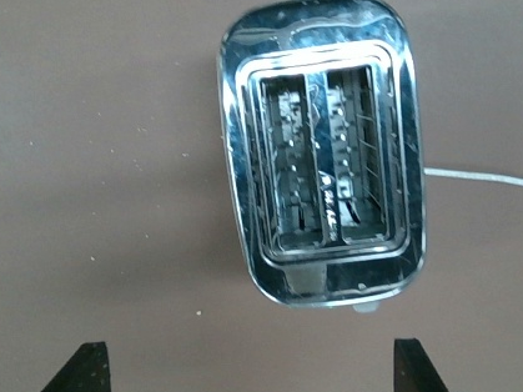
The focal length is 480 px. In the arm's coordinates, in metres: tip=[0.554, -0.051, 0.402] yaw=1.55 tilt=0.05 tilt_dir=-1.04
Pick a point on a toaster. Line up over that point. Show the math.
Toaster: pixel (321, 201)
Going straight down, the gripper lands at: (279, 205)
Error right in the image ≈ 0.034 m
Error up in the image ≈ 0.005 m
Image right, in the arm's axes = (cos(yaw), sin(yaw)) = (cos(1.55), sin(1.55)) = (0.021, 1.000)
Image up, in the arm's axes = (-sin(yaw), cos(yaw)) = (-1.000, 0.021)
Move = error right × image right + error up × image up = 0.034 × (0.021, 1.000) + 0.005 × (-1.000, 0.021) = (-0.004, 0.034) m
New position = tip + move = (0.554, -0.051) + (-0.004, 0.034) = (0.550, -0.017) m
Length of the move = √((-0.004)² + 0.034²) = 0.034 m
Lined up before the move (within 0.02 m)? 0.034 ≥ 0.02, so no
